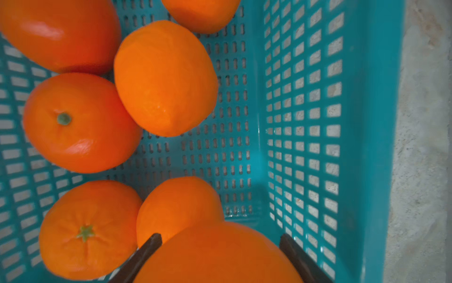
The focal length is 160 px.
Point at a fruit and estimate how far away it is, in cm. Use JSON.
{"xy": [165, 77], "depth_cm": 10.4}
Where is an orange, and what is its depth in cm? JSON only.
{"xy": [182, 203], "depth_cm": 13.1}
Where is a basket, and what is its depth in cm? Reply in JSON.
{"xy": [291, 146], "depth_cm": 13.7}
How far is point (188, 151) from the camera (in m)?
0.185
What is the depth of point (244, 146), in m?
0.185
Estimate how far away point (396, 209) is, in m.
0.195
